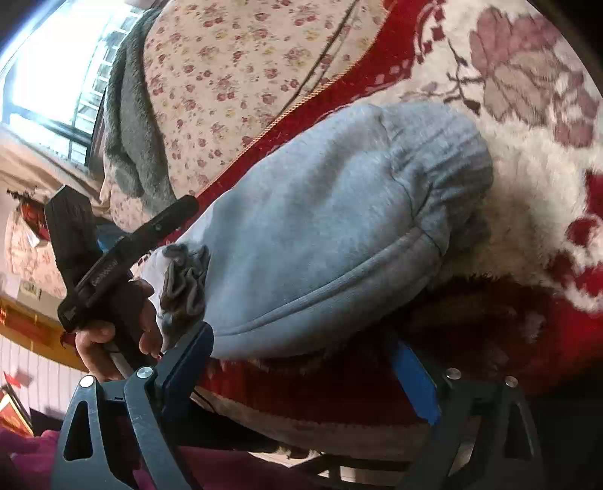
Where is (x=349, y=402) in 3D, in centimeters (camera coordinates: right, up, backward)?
(3.6, -10.0, -13.6)

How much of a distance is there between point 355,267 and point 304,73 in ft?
1.462

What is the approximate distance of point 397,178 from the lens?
8.8 cm

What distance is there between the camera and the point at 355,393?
0.136 m

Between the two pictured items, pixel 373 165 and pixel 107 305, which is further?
pixel 107 305

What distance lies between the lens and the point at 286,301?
122mm

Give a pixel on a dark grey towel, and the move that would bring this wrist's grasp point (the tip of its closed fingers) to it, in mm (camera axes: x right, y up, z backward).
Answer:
(128, 124), offset (-535, 458, -355)

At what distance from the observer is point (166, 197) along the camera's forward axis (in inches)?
25.12

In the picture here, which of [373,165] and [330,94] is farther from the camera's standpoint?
[330,94]

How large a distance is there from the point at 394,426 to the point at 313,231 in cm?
13.6

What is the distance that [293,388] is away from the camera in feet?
0.555

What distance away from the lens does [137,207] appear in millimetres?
772

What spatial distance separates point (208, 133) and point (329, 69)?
1.094 feet

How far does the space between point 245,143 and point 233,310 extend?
443 millimetres

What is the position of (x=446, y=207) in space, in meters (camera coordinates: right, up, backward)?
(0.060, 0.021, -0.078)

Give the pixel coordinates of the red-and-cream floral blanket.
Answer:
(528,75)

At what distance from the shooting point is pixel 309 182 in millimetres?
136

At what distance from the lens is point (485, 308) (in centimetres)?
9.4
